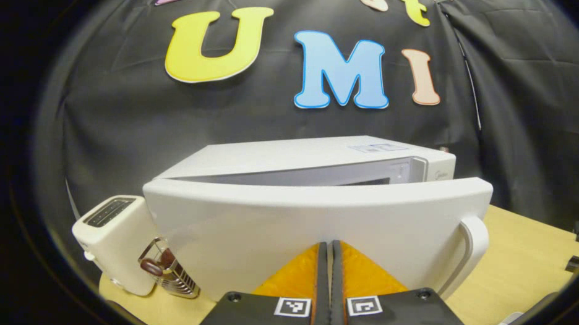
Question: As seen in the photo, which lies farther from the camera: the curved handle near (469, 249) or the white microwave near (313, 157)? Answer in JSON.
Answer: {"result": "white microwave"}

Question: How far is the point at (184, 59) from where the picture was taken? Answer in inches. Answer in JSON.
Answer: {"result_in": 17.7}

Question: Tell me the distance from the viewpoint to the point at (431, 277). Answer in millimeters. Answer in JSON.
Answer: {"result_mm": 143}

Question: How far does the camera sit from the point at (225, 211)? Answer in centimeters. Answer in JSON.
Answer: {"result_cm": 14.6}

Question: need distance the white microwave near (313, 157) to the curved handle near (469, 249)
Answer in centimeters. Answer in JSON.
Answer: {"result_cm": 22.6}

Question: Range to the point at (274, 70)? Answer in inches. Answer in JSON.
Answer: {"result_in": 21.1}

